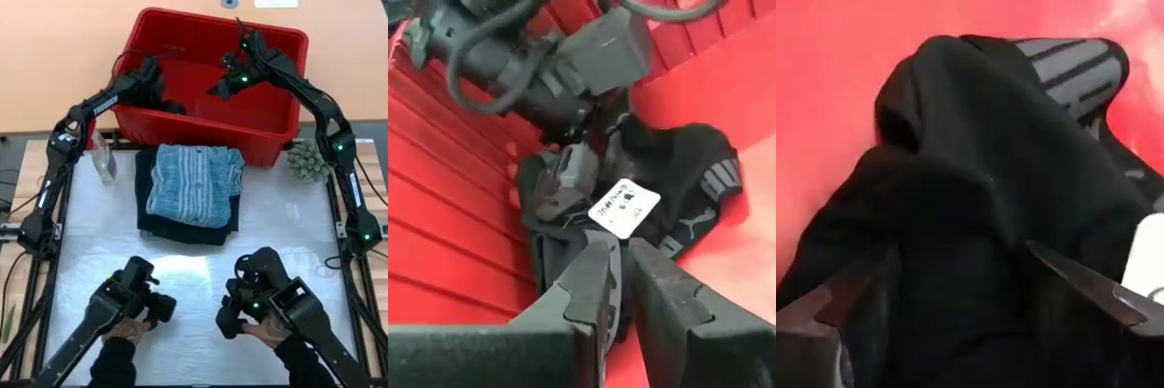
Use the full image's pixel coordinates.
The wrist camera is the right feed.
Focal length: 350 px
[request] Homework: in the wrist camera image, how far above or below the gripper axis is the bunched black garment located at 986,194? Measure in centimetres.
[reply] Shift 2 cm up to line up.
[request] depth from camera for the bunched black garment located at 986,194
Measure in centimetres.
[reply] Somewhere near 10 cm.
